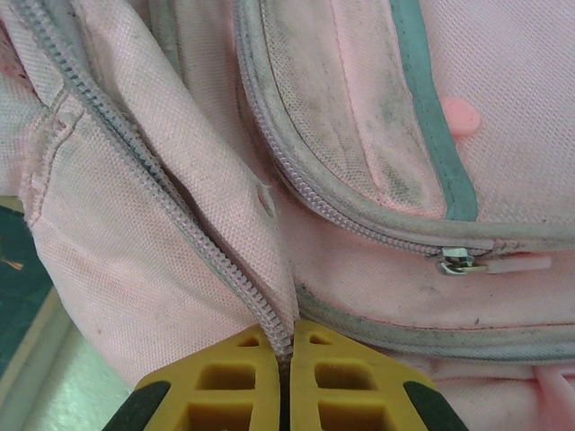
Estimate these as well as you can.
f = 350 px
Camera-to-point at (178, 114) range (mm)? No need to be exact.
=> 80
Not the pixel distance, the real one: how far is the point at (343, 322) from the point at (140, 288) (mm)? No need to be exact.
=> 58
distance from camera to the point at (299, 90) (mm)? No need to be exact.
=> 105
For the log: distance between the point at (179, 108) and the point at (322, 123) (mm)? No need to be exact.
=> 43
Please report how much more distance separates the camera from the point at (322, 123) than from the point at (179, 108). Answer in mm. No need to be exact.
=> 25
